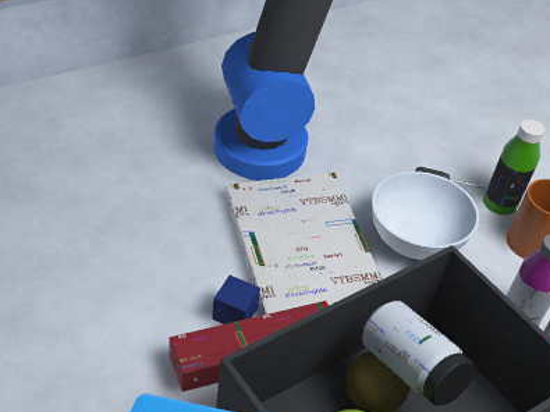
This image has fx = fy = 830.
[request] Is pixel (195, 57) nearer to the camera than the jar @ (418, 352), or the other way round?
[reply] the jar @ (418, 352)
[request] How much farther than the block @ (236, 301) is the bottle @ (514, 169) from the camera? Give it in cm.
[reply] 14.8 centimetres
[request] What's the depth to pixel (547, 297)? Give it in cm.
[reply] 95.2 centimetres
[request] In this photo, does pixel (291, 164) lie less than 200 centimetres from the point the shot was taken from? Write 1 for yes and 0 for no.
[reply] 1
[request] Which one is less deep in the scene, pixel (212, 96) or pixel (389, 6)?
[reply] pixel (212, 96)
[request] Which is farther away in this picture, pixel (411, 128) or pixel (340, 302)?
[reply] pixel (411, 128)
